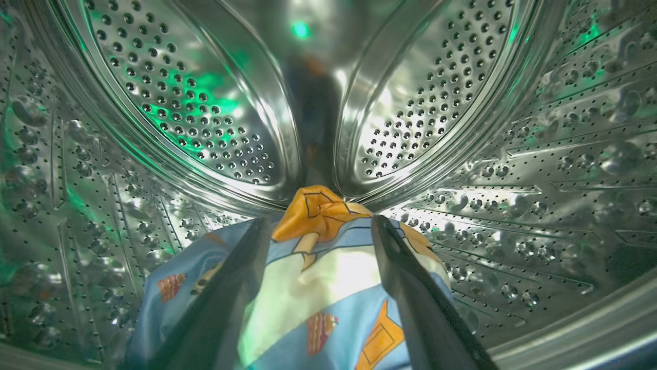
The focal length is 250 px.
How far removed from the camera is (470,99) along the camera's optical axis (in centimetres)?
33.3

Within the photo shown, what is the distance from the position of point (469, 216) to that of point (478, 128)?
4.96 inches

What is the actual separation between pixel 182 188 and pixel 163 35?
0.190 m

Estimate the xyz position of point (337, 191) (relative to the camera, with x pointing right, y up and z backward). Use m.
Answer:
(0.017, -0.021, -0.381)

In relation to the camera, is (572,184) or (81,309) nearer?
(81,309)

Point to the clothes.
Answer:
(329,287)

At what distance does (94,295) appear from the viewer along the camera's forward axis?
19.7 cm

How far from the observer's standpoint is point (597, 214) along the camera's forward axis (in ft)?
0.657

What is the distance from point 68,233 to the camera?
20.6 centimetres

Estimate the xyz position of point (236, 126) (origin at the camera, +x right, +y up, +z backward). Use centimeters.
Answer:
(-11.8, 6.9, -33.5)

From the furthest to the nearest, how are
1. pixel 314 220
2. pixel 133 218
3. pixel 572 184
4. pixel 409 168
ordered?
pixel 409 168
pixel 133 218
pixel 572 184
pixel 314 220

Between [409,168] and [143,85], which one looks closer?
[143,85]

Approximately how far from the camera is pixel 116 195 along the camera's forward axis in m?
0.265

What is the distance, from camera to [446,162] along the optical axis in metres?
0.366

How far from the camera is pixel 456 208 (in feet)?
1.040

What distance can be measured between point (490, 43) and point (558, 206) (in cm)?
20.1

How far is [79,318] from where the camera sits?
180mm

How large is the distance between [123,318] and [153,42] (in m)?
0.275
